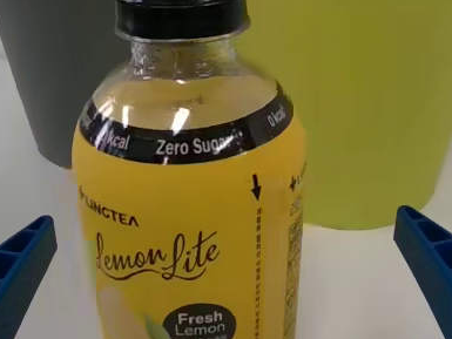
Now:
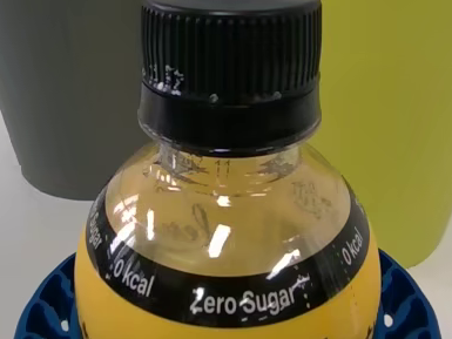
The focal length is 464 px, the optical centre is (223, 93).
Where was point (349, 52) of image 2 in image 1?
[335, 16]
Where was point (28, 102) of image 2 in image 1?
[44, 78]
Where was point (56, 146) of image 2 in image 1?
[70, 119]
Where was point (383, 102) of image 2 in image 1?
[367, 63]
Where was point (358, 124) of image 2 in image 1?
[346, 85]
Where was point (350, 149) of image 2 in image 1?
[339, 109]
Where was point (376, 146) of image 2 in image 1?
[363, 105]
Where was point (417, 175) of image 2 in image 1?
[402, 133]
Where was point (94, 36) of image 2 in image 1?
[104, 14]
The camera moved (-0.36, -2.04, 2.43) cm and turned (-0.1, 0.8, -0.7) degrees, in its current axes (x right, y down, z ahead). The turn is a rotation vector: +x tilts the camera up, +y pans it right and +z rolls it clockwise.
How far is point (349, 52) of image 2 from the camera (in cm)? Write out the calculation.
Same point in image 1: (335, 16)
Lens distortion: small
With the camera's turn undone = (335, 16) rotated by (0.1, -0.8, 0.7) degrees = (329, 17)
Disparity in y = 17 - 52 = -35 px
Pixels from centre = 17 - 93 = -76 px
Depth = (focal length * move down - pixels from centre * move ahead) / disparity = (464 * (-2.04) - (-76) * 2.43) / (-35) = (-946.56 - (-184.68)) / (-35) = -761.88 / (-35) = 21.8 cm
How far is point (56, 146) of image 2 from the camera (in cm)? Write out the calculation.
Same point in image 1: (70, 119)
Lens distortion: small
With the camera's turn undone = (70, 119) rotated by (0.1, -0.8, 0.7) degrees = (62, 116)
Disparity in y = 116 - 146 = -30 px
Pixels from centre = 116 - 93 = 23 px
Depth = (focal length * move down - pixels from centre * move ahead) / disparity = (464 * (-2.04) - 23 * 2.43) / (-30) = (-946.56 - 55.89) / (-30) = -1002.45 / (-30) = 33.4 cm
